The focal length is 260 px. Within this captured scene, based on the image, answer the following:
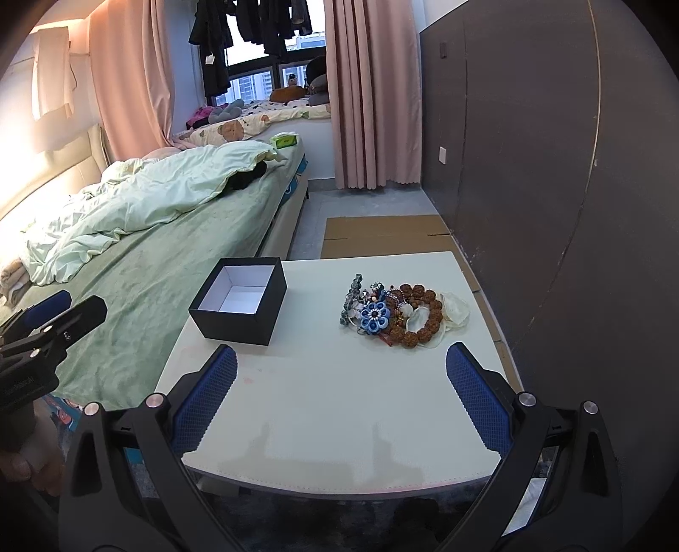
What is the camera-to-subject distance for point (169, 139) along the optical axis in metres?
1.51

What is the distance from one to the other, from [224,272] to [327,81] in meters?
1.71

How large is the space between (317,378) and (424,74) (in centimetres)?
184.5

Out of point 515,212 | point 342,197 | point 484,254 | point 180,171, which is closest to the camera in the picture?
point 515,212

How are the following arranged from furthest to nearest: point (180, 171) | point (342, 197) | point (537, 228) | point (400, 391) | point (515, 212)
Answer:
point (342, 197) → point (180, 171) → point (515, 212) → point (537, 228) → point (400, 391)

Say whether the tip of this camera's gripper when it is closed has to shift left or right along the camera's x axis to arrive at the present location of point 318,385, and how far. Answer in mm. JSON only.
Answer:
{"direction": "left", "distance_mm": 26}

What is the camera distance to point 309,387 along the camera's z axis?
0.908 feet

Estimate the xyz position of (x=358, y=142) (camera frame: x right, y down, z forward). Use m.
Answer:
(0.120, -0.844, 1.559)

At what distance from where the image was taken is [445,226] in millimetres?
1385

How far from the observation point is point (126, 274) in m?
0.49

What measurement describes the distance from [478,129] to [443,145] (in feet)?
1.48

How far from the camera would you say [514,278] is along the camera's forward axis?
28.85 inches

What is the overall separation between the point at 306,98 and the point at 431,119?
3.938 ft

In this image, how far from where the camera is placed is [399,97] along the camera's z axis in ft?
4.51

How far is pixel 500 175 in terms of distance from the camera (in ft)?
2.47

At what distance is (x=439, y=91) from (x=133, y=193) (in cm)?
158.5

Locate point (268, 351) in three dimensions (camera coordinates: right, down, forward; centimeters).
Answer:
(-9.3, 10.3, 32.0)

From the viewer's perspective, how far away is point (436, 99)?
120.8cm

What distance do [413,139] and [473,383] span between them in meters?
1.81

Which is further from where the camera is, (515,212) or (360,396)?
(515,212)

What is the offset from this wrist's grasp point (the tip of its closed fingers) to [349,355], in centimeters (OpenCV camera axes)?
(1.0, 6.5, 17.9)

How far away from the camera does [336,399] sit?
0.26 metres

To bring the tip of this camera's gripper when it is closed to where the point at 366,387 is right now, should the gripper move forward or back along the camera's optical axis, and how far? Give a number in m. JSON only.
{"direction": "forward", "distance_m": 0.141}

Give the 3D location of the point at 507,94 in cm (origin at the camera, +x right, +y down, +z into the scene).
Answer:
(54.8, -58.0, 57.1)

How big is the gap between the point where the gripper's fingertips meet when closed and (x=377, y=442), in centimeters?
16.5

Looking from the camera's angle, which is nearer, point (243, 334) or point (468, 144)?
point (243, 334)

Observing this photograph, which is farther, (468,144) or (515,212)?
(468,144)
